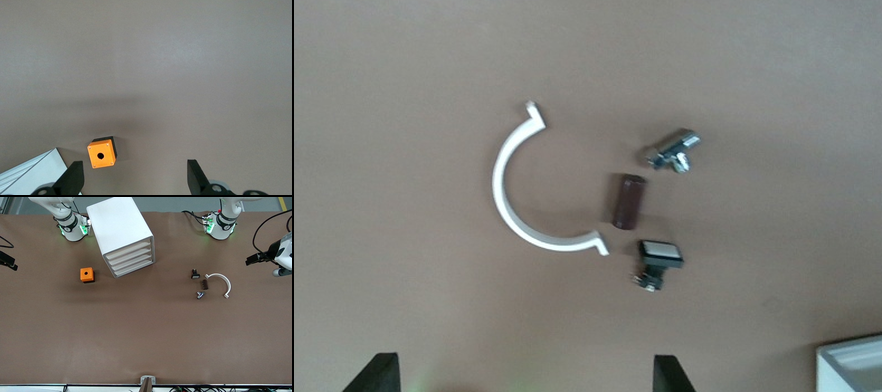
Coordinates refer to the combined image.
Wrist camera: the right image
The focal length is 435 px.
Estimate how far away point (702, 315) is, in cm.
59.0
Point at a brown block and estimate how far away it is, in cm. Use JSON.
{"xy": [626, 200], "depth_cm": 50.1}
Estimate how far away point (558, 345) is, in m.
0.604
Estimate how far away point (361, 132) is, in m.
0.485
